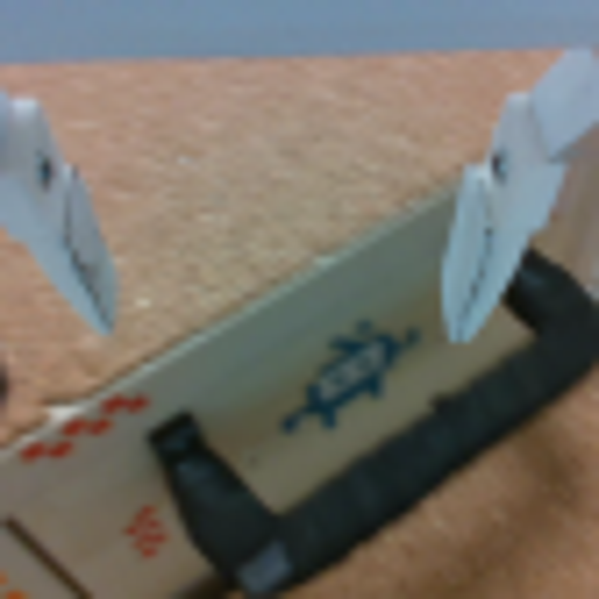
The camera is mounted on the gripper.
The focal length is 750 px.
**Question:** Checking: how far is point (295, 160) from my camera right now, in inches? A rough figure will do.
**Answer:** About 13 in from the camera.

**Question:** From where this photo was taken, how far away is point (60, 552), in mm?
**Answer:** Estimated at 331 mm.

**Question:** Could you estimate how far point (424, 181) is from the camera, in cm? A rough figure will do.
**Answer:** 32 cm, roughly.

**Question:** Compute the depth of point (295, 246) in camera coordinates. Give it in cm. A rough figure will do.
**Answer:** The depth is 31 cm.

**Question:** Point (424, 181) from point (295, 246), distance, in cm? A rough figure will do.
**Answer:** 6 cm or so.

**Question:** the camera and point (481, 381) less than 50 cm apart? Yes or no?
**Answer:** Yes

